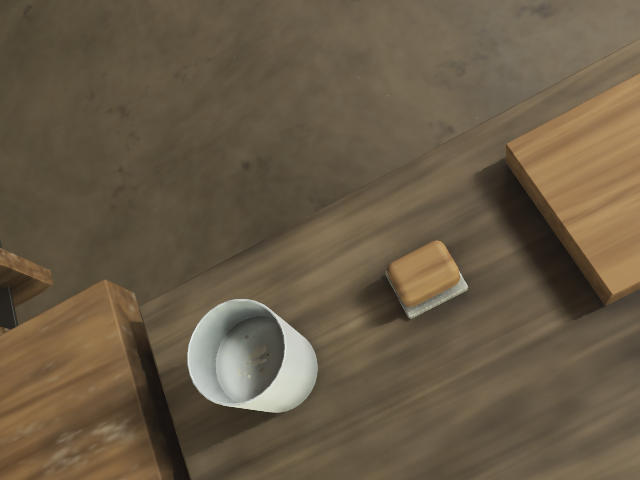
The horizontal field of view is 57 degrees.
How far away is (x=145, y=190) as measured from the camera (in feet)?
5.839

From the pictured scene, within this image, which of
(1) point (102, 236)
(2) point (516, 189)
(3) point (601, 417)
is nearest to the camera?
(3) point (601, 417)

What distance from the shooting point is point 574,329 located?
19.61 inches

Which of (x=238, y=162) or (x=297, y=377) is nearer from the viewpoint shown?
(x=297, y=377)

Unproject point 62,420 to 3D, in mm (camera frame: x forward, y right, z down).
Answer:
(598, -259, 181)

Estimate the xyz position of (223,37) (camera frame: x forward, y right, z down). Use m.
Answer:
(1.909, -0.310, -0.650)

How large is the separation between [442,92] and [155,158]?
0.870 m

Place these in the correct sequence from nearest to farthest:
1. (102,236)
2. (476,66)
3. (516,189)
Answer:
(516,189)
(476,66)
(102,236)

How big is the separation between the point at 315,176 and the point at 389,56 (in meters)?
0.418

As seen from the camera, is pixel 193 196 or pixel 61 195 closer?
pixel 193 196

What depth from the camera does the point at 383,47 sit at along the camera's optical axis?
1.727 metres

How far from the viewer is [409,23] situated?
5.683 feet

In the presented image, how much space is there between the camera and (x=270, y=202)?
164.9cm

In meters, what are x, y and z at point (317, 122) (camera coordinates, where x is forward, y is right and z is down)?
(1.699, -0.007, -0.336)

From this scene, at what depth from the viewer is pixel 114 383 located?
0.596 meters

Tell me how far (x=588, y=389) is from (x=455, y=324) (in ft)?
0.383

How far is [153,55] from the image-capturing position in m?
1.965

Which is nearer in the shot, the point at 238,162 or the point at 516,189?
the point at 516,189

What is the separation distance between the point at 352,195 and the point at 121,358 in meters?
0.287

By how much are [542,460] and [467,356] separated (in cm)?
9.8

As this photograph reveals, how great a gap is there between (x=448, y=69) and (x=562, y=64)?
0.293m

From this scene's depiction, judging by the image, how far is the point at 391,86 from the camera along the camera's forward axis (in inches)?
65.89

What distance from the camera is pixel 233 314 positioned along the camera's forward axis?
50.5cm
